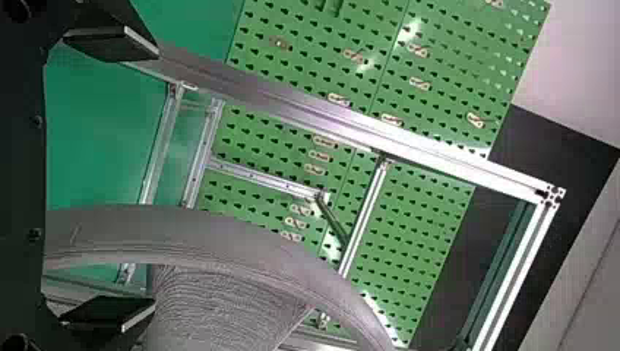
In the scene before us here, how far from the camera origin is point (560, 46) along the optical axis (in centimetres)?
125.8

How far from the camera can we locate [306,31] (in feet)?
3.32

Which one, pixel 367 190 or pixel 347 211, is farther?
pixel 347 211

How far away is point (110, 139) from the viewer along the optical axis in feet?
1.38

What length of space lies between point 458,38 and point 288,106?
1090 millimetres

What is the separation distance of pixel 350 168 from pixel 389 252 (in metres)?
0.36

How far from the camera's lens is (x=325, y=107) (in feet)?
0.78

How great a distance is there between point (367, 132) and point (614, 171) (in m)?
1.78

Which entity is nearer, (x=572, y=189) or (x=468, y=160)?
(x=468, y=160)

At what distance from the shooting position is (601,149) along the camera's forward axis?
1305 millimetres

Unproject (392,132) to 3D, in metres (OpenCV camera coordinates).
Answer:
(0.066, -0.036, 0.248)

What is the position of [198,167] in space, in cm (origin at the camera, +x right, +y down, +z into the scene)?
(-35.5, -3.3, 100.8)

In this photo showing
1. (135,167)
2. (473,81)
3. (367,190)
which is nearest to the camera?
(135,167)

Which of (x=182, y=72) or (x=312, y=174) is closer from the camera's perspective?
(x=182, y=72)

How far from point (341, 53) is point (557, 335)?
5.594 ft

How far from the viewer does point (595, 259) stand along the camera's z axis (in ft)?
4.88

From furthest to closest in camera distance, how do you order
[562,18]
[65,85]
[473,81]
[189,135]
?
1. [562,18]
2. [473,81]
3. [189,135]
4. [65,85]

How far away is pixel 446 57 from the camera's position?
1.09m

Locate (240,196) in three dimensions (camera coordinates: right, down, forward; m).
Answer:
(-0.234, 0.064, 1.077)

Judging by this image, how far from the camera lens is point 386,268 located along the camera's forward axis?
3.946 ft

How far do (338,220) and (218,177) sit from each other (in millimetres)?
445

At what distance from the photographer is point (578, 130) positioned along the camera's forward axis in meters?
1.34

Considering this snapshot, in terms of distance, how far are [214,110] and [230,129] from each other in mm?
85
